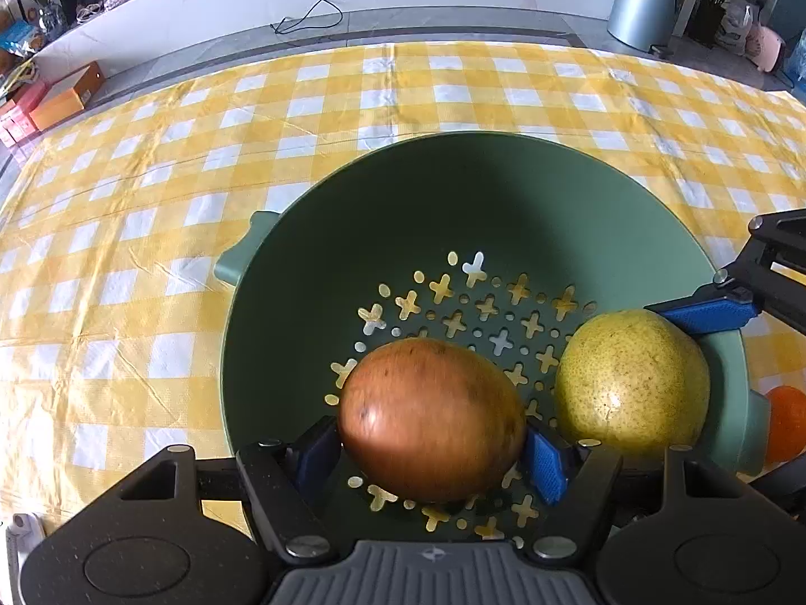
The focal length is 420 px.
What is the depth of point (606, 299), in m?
0.207
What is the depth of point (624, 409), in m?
0.127
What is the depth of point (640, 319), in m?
0.143
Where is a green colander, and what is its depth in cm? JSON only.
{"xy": [375, 219], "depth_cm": 18.9}
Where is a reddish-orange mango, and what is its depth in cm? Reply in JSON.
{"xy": [431, 419], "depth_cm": 12.2}
